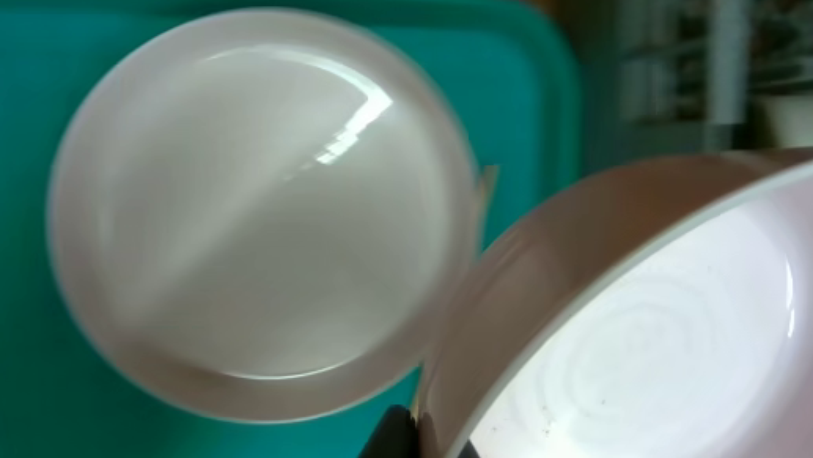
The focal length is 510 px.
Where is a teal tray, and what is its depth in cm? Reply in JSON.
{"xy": [63, 454], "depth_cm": 23.5}
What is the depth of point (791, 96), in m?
0.235
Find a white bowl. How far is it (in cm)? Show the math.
Pixel: (263, 236)
Edge pixels: (163, 399), (354, 28)
Size in pixels = √((354 - 163)² + (399 - 28)²) = 417 px
True size ≈ 18.4 cm
Distance = focal length × true size / size in pixels = 510 × 18.4 / 417 = 22.5 cm
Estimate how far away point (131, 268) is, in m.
0.218
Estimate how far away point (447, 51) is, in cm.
25.7
